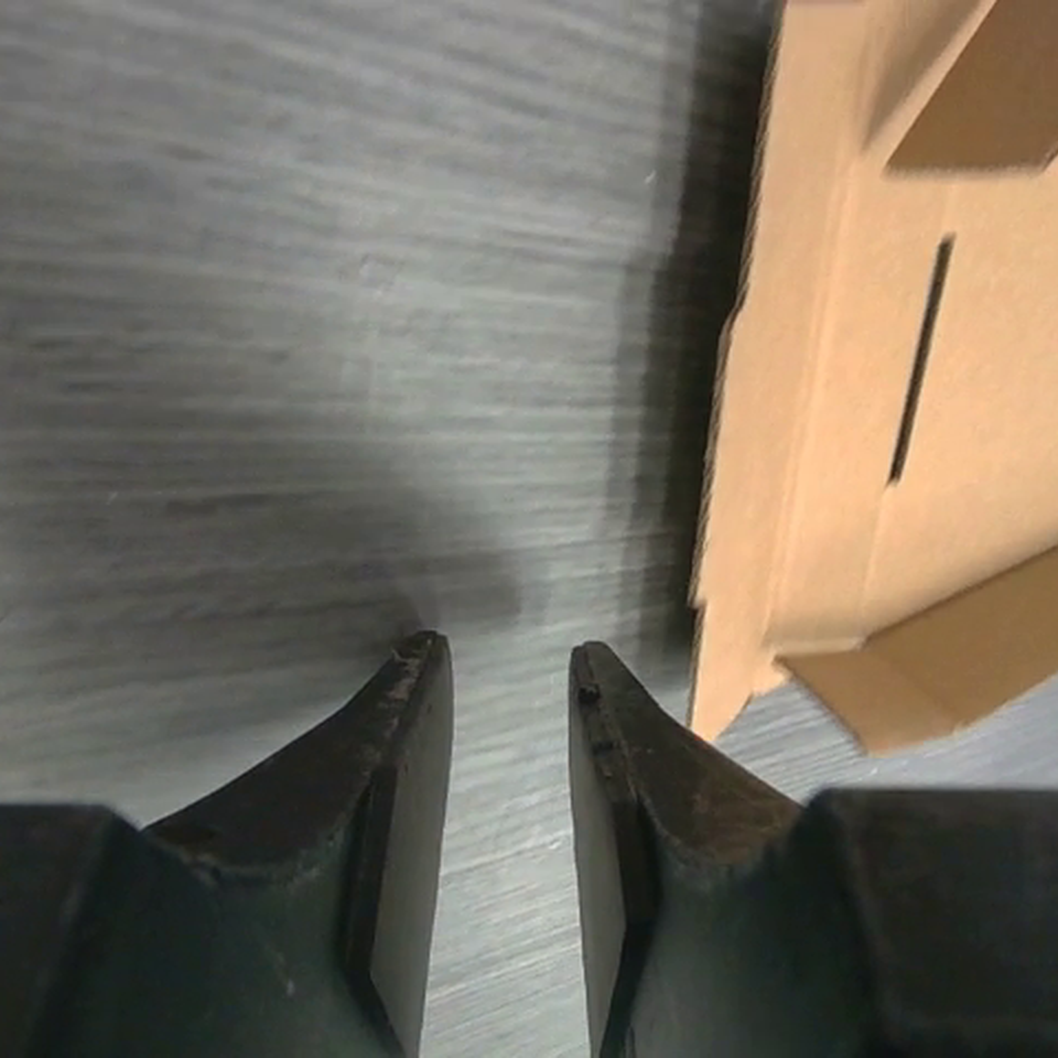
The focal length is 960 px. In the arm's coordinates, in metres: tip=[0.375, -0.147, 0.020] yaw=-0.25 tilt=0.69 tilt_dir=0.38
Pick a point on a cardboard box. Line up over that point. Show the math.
Cardboard box: pixel (1045, 408)
Where the gripper would land: (479, 629)
Error right in the picture ≈ 0.152 m
Error up in the picture ≈ 0.008 m
Picture right, in the arm's axes = (cos(yaw), sin(yaw)) = (cos(-0.25), sin(-0.25)) = (0.969, -0.247)
Picture up, in the arm's axes = (-sin(yaw), cos(yaw)) = (0.247, 0.969)
Move = error right · picture right + error up · picture up = 0.152 · (0.969, -0.247) + 0.008 · (0.247, 0.969) = (0.149, -0.030) m
Target = tip + move = (0.375, -0.147) + (0.149, -0.030) = (0.524, -0.177) m
Length of the move = √(0.149² + (-0.030)²) = 0.152 m
Lined up before moving (within 0.02 m)? 0.152 ≥ 0.02, so no
